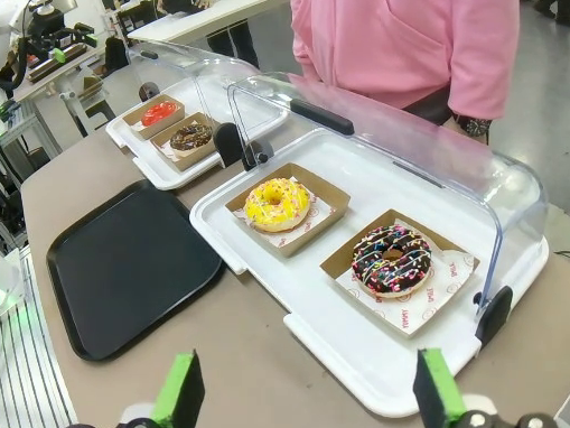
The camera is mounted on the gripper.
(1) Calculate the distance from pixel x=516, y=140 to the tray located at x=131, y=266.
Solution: I get 1909mm.
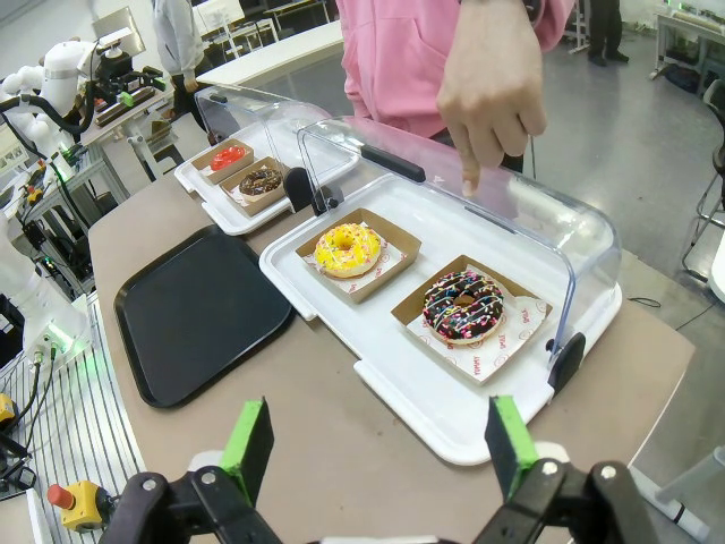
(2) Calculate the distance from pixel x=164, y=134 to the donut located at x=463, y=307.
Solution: I get 3057mm.
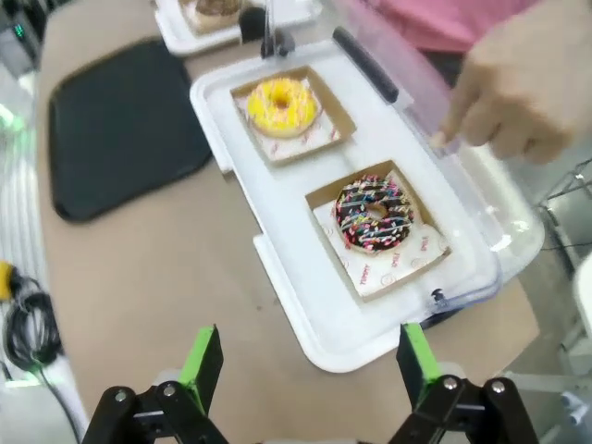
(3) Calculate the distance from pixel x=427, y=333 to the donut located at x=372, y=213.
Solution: I get 158mm.
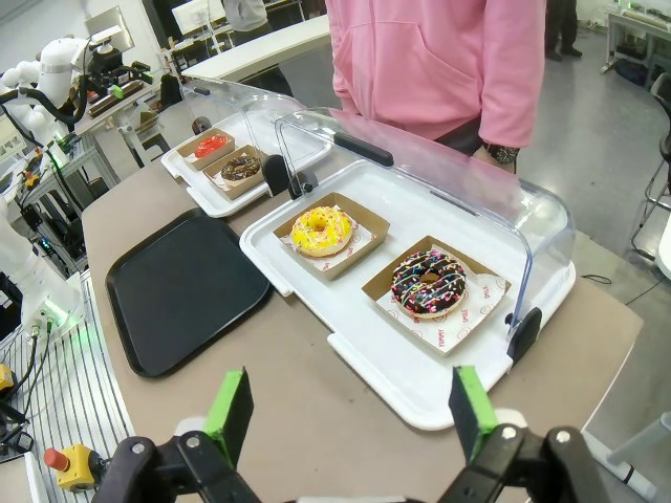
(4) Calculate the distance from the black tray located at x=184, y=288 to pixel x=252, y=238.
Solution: I get 145mm.
